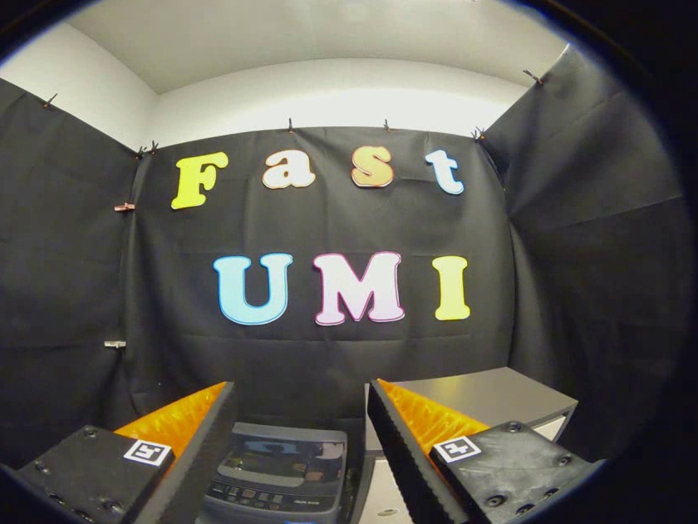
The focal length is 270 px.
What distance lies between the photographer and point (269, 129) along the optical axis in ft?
3.976

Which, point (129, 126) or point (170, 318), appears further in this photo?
point (129, 126)

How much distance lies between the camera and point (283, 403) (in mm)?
918

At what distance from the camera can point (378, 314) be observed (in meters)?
1.054

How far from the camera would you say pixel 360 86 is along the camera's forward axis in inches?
52.34

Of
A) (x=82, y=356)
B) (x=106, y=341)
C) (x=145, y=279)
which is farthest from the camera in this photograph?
(x=145, y=279)

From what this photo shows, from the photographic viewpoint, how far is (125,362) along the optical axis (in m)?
0.795

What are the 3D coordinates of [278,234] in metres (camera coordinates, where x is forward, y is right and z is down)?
(1.074, -0.281, -0.132)

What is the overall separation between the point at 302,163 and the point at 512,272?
110.3 centimetres

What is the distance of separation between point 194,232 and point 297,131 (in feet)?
2.461

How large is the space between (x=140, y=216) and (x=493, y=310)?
5.441 ft

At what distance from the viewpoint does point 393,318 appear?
3.467 ft

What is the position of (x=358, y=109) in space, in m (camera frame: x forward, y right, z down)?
(1.279, 0.092, -0.959)

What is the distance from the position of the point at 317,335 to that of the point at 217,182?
0.884 meters

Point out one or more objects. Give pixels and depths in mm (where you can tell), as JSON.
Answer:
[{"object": "grey cabinet", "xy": [488, 399], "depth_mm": 399}, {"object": "washing machine", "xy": [273, 487]}]

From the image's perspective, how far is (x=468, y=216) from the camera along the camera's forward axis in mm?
1159

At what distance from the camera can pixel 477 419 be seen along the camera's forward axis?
1.062ft

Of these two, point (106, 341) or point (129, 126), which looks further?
point (129, 126)
